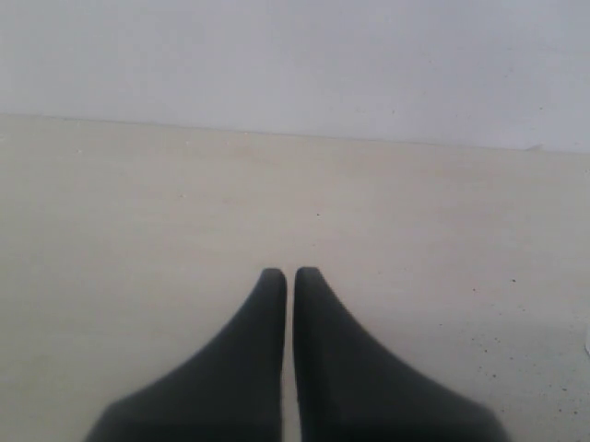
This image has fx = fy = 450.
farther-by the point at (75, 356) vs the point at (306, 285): 22.2 centimetres
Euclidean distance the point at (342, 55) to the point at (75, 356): 48.0 centimetres
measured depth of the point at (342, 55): 62.0 centimetres
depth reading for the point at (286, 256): 43.8 centimetres
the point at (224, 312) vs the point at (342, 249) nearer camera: the point at (224, 312)
